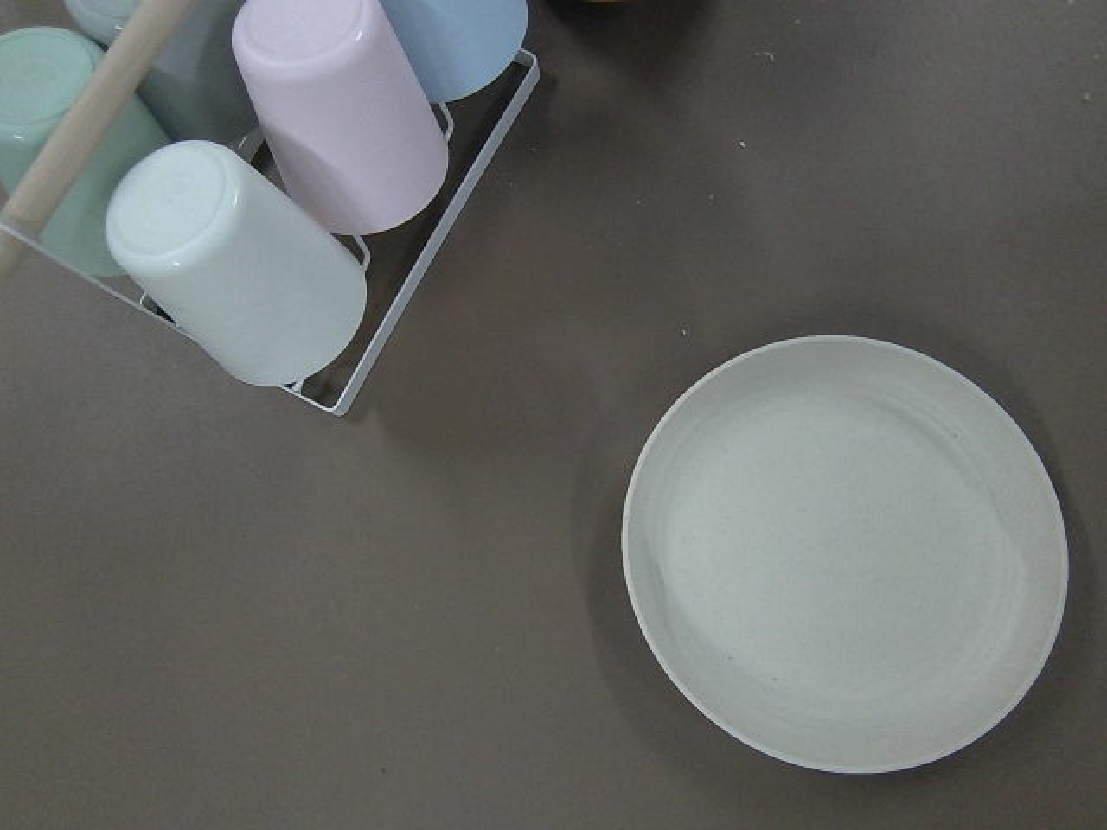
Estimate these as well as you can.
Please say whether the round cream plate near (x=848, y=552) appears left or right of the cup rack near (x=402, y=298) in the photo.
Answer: right
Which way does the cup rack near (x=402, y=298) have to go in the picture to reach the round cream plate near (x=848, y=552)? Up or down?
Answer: down
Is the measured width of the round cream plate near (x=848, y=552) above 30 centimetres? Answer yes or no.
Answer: no
